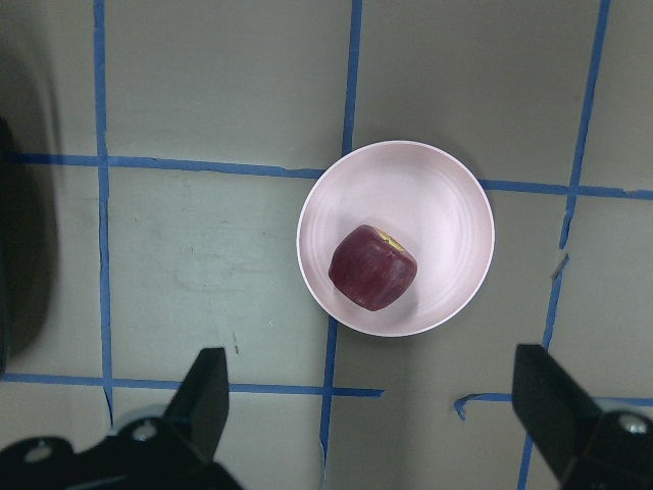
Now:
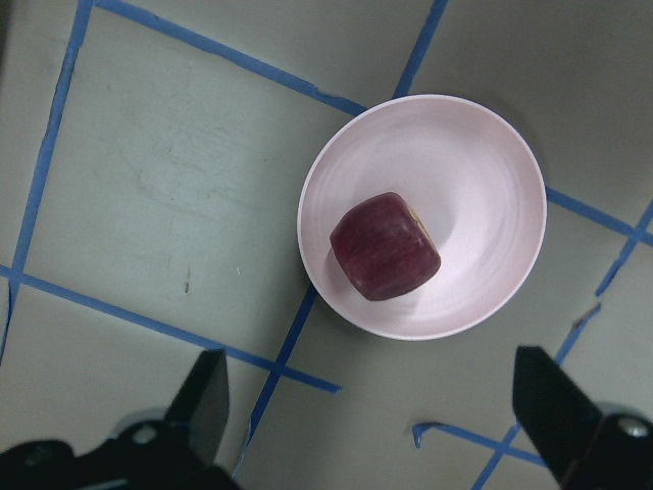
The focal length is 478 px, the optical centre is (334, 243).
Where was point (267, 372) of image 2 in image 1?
[320, 396]
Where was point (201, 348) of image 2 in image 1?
[263, 394]
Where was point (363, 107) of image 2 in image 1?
[323, 170]
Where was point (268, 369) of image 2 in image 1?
[320, 393]
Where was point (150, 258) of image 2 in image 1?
[202, 335]
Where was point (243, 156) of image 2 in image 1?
[246, 236]
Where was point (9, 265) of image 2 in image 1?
[101, 376]
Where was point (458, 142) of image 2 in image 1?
[402, 170]
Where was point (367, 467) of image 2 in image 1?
[429, 452]
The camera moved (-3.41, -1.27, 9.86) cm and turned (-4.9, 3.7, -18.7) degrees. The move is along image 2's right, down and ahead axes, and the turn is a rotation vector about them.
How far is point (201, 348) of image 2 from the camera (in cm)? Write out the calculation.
Same point in image 1: (263, 394)
Lens distortion: small
Corrected for the turn = (263, 394) rotated by (4.9, -3.7, 18.7) degrees = (195, 317)
Shift in y = 317 − 348 = -31 px
Pixels from centre = 317 − 243 = 74 px
Depth = (focal length × move down − pixels from centre × move ahead) / shift = (478 × (-1.27) − 74 × 9.86) / (-31) = (-607.06 − 729.64) / (-31) = -1336.7 / (-31) = 43.1 cm
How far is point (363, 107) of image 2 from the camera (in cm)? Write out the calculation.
Same point in image 1: (323, 170)
Lens distortion: small
Corrected for the turn = (323, 170) rotated by (4.9, -3.7, 18.7) degrees = (323, 123)
Shift in x = 323 − 363 = -40 px
Pixels from centre = 323 − 334 = -11 px
Depth = (focal length × move right − pixels from centre × move ahead) / shift = (478 × (-3.41) − (-11) × 9.86) / (-40) = (-1629.98 − (-108.46)) / (-40) = -1521.52 / (-40) = 38.0 cm
